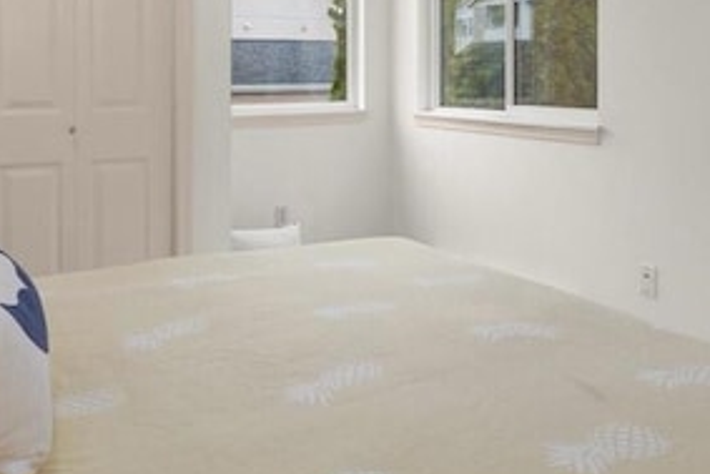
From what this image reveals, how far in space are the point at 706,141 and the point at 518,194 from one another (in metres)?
1.05

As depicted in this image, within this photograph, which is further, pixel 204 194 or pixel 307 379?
pixel 204 194

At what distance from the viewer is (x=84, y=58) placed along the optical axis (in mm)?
2999

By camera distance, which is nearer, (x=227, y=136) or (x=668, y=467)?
(x=668, y=467)

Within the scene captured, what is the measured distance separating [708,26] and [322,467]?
2.42 meters

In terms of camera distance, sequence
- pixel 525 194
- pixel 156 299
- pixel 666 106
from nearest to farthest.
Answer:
pixel 156 299
pixel 666 106
pixel 525 194

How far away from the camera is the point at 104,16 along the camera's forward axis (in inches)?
118

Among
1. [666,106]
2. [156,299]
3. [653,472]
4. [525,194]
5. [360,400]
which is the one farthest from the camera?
[525,194]

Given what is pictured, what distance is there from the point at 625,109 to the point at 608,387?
7.04ft

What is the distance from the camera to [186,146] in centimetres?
322

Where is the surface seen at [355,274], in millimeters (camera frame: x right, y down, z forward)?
(-4, 82, 1926)

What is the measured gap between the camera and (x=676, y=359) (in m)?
1.40

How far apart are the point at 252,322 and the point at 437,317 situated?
372mm

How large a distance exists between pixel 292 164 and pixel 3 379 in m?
3.50

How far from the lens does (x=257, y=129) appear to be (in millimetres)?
4234

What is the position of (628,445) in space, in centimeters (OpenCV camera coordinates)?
(35, 26, 109)

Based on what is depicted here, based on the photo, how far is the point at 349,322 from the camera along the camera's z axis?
1575 millimetres

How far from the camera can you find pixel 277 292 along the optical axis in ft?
5.80

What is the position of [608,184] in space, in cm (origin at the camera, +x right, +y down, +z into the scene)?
(104, -23, 329)

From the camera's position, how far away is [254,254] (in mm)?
2121

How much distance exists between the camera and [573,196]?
3459 mm

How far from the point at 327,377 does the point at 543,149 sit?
254 centimetres

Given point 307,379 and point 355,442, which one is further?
point 307,379
